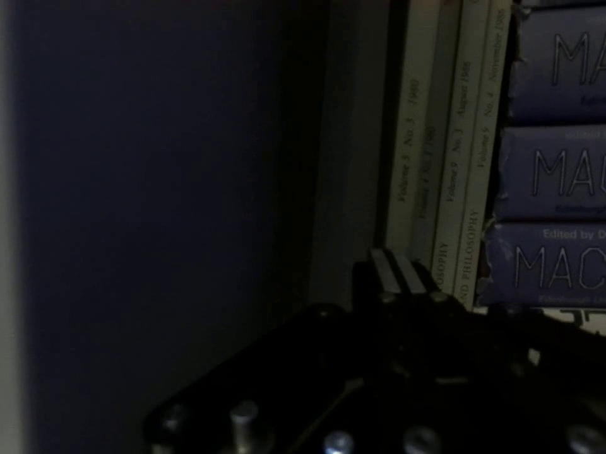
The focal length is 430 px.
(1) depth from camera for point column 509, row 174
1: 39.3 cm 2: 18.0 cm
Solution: 2
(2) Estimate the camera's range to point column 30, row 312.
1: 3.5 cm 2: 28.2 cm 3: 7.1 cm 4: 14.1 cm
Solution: 3
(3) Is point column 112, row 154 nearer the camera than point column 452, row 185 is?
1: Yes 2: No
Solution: 1
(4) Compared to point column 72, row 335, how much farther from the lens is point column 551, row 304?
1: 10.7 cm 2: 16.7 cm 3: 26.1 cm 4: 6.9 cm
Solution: 1
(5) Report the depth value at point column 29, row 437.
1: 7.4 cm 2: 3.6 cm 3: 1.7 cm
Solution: 1
